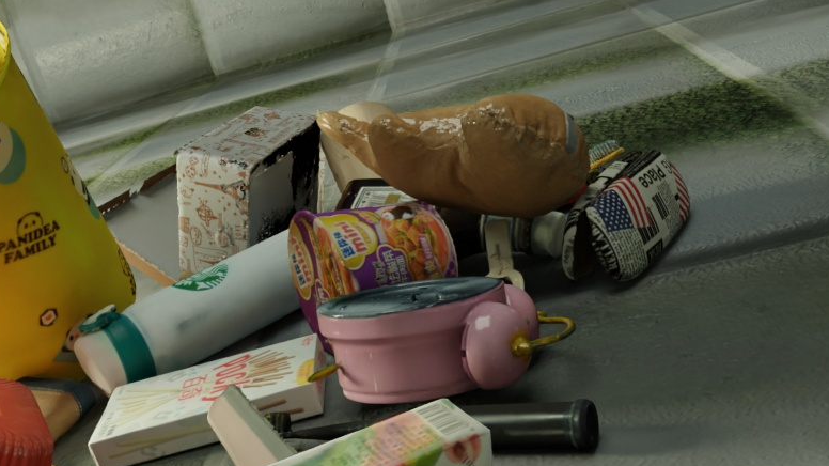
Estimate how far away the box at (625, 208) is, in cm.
73.6
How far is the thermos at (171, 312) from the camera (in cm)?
79.0
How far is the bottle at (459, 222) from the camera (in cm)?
81.5
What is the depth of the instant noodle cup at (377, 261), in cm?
72.9
